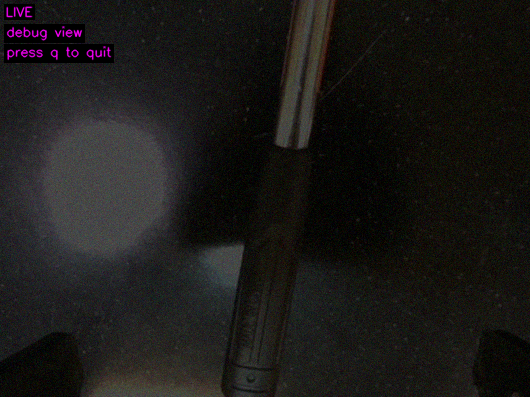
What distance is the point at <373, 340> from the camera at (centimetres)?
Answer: 13.9 cm
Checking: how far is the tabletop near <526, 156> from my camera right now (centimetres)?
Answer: 12.3 cm
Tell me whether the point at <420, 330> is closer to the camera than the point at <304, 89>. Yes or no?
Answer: no
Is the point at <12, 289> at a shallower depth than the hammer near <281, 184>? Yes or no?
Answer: no
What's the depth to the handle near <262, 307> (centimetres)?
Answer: 12.5 cm
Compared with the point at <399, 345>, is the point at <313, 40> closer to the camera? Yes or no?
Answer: yes
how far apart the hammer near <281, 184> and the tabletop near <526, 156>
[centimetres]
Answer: 7.0 cm
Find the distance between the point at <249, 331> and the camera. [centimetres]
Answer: 12.7 cm
